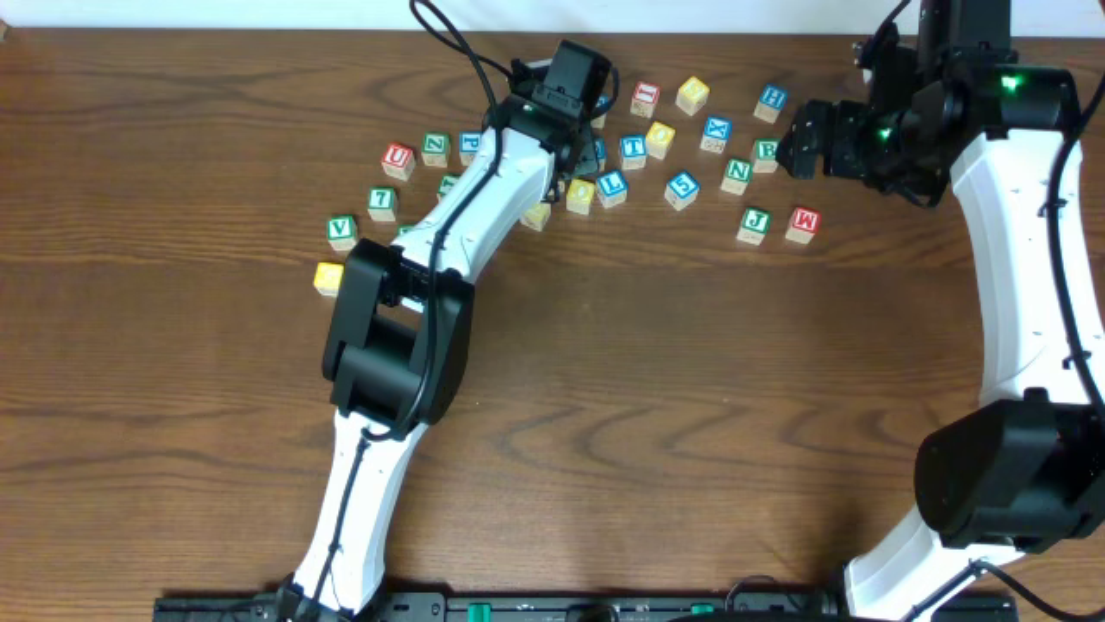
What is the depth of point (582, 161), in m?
0.868
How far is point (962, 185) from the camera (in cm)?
52.5
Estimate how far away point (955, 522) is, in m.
0.480
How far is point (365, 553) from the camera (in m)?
0.648
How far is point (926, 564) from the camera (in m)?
0.560
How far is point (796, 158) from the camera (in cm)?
69.9
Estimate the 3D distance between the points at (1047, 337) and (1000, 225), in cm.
7.8
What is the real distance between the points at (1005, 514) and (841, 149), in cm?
33.2
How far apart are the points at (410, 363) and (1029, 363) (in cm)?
38.8
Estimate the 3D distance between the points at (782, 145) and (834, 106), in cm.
8.2
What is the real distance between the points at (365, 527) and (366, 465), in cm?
6.0
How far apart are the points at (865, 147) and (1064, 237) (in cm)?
22.5
